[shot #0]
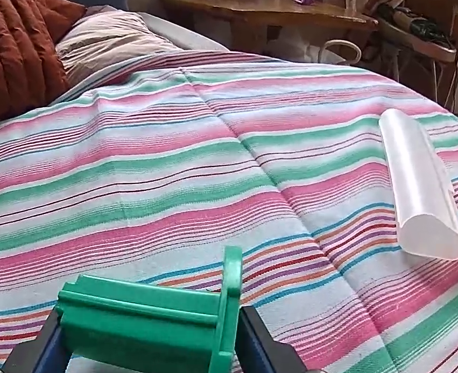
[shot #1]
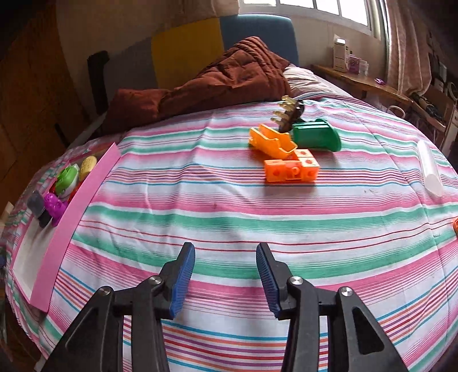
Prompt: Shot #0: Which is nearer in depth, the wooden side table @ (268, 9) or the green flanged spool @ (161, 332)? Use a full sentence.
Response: Of the wooden side table @ (268, 9) and the green flanged spool @ (161, 332), the lower depth value goes to the green flanged spool.

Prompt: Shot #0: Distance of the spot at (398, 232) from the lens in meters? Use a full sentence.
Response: The distance from the camera to the spot at (398, 232) is 0.181 m.

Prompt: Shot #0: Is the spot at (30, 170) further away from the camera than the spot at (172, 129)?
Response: No

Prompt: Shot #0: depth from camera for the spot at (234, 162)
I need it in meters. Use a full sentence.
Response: From where the picture was taken, the spot at (234, 162) is about 0.236 m away.

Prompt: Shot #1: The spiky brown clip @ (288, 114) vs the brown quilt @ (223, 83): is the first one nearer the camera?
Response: Yes

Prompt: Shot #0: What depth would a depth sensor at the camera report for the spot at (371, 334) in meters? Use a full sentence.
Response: The distance from the camera to the spot at (371, 334) is 0.134 m.

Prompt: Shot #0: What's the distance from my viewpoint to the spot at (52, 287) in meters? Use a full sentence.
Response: The distance from the camera to the spot at (52, 287) is 0.142 m.

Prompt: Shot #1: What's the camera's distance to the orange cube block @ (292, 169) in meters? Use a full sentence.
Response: Seen from the camera, the orange cube block @ (292, 169) lies at a depth of 0.173 m.

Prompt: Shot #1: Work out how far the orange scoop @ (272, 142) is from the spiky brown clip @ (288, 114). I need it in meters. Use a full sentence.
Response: The Euclidean distance from the orange scoop @ (272, 142) to the spiky brown clip @ (288, 114) measures 0.067 m.

